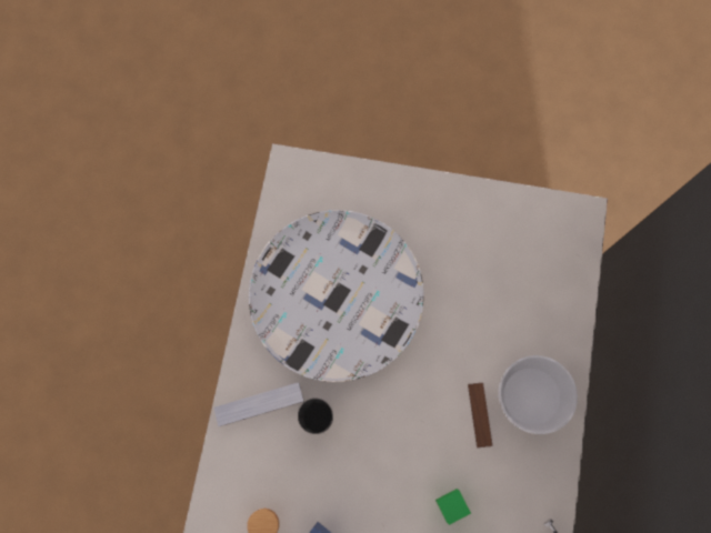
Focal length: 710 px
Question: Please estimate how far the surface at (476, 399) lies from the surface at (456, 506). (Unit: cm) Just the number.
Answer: 17

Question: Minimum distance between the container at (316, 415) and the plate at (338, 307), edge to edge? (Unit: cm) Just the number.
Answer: 3

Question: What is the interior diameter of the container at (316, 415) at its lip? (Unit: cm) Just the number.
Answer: 5

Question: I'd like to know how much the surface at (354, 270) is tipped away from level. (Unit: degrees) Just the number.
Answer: 0

